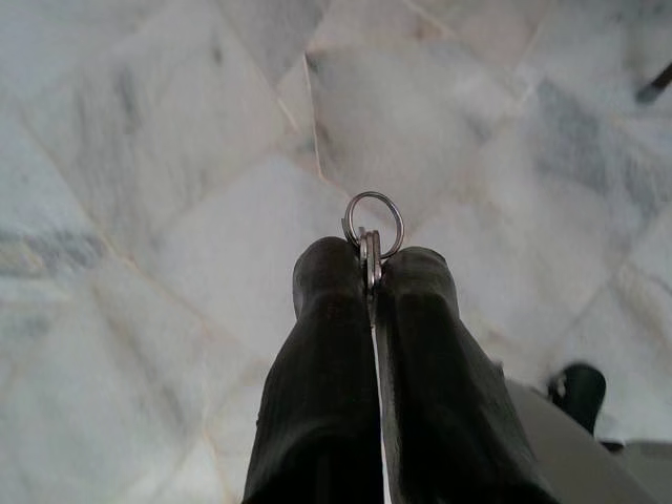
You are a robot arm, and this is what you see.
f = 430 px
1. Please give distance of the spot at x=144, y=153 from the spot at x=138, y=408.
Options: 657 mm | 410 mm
410 mm
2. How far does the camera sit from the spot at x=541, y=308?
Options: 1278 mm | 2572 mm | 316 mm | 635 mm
635 mm
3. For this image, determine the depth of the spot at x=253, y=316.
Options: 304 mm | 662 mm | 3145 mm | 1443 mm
662 mm
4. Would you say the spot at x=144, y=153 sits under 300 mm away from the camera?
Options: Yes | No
No
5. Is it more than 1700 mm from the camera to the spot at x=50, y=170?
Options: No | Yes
No
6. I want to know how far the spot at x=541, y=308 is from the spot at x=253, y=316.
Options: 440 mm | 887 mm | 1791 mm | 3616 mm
440 mm
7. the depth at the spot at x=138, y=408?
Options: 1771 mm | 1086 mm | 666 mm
666 mm
